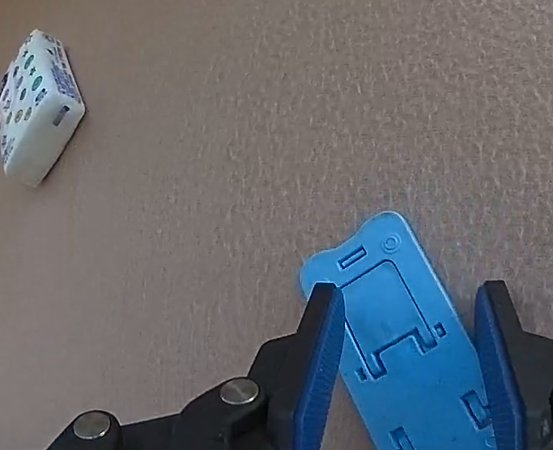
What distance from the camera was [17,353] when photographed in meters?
0.243

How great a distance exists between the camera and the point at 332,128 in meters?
0.152

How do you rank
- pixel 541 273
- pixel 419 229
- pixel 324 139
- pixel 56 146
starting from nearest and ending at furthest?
1. pixel 541 273
2. pixel 419 229
3. pixel 324 139
4. pixel 56 146

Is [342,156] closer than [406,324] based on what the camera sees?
No

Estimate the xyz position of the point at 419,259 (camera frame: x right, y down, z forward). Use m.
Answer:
(0.036, 0.009, 0.123)

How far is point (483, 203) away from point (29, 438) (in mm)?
251

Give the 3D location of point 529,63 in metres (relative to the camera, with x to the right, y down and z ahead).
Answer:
(0.069, -0.045, 0.120)

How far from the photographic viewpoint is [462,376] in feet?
0.366

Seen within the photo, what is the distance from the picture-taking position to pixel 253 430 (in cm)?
7.9

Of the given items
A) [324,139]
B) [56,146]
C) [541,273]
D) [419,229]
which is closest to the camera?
[541,273]

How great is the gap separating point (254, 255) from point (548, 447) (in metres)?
0.111

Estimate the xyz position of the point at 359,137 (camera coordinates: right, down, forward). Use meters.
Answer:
(0.025, -0.026, 0.146)

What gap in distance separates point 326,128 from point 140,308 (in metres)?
0.099

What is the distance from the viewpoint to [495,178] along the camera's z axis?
0.396 feet

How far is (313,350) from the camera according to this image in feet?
0.314

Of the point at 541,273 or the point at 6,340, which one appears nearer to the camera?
the point at 541,273

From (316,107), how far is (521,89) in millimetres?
65

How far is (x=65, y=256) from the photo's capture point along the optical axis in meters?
0.224

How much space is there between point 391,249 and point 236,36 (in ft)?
0.356

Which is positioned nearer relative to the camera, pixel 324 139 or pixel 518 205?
pixel 518 205

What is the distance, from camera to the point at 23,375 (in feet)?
0.777

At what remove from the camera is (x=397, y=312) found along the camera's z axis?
12.4 centimetres

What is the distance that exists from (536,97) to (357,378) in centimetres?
8.9
